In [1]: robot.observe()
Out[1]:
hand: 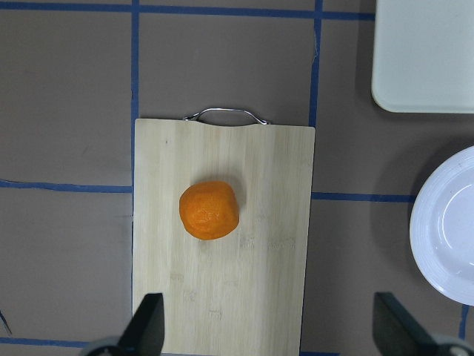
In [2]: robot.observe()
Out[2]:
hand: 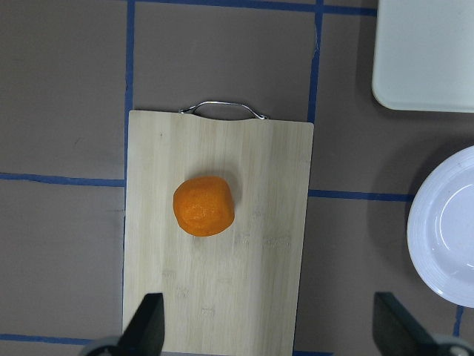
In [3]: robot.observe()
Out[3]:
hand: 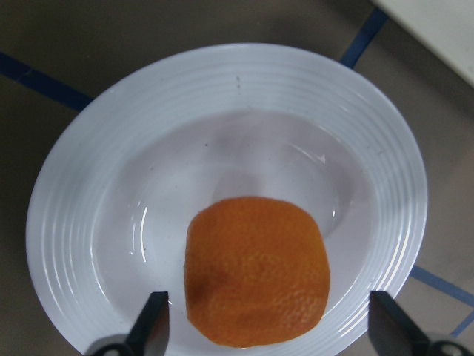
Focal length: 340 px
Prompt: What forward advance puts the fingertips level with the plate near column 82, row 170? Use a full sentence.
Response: The approach-axis offset between the TCP and the plate near column 82, row 170 is 1.4cm.

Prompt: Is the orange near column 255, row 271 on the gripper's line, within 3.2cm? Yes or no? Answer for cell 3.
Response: yes

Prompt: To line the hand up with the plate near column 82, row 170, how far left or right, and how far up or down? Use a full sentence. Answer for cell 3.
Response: Centering the claw on the plate near column 82, row 170 means moving it 8.9cm left and 6.0cm up.

